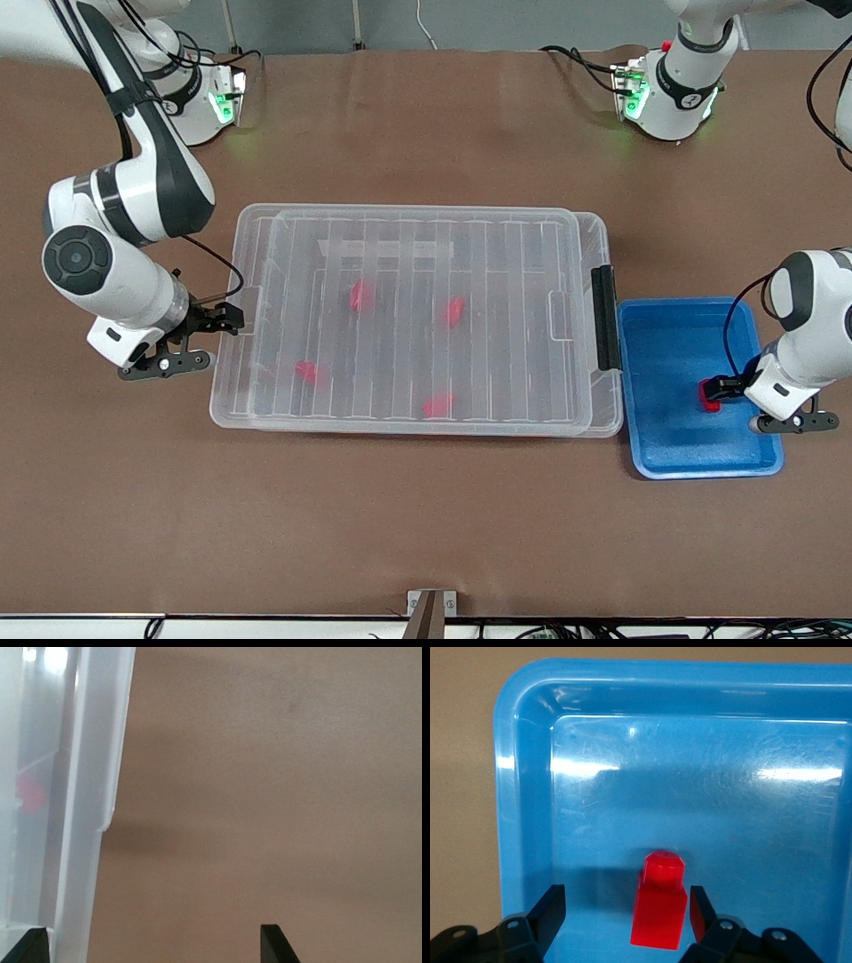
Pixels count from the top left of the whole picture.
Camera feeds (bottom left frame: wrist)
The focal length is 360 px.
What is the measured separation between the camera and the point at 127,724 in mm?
295

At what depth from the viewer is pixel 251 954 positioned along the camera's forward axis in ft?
1.165

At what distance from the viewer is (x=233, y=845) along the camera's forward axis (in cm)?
32.8

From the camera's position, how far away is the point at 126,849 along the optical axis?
0.319 meters

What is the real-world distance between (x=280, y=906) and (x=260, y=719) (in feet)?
0.575

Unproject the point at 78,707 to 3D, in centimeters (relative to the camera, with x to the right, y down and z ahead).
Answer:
(-5.8, -4.3, 15.3)

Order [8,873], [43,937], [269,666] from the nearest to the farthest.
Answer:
[43,937]
[8,873]
[269,666]

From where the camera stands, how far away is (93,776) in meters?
0.155

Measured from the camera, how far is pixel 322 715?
30.8cm

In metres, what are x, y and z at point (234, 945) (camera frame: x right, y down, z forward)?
(0.022, 0.138, 0.351)

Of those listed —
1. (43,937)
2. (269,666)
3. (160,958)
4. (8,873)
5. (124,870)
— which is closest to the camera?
(43,937)

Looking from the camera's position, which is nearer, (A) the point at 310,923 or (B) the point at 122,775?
(B) the point at 122,775

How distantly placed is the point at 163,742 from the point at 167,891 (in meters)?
0.138

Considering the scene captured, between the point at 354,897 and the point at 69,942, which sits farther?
the point at 354,897

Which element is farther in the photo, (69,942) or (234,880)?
(234,880)

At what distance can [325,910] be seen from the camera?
0.351 metres

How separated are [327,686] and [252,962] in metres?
0.266

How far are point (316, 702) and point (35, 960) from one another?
0.275 meters

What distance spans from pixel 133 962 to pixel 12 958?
25.0 centimetres

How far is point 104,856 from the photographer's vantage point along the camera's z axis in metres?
0.319

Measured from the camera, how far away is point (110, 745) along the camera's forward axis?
0.504 ft

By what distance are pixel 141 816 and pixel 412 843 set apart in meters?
0.249

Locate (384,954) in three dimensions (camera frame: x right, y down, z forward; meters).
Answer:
(0.171, 0.148, 0.368)
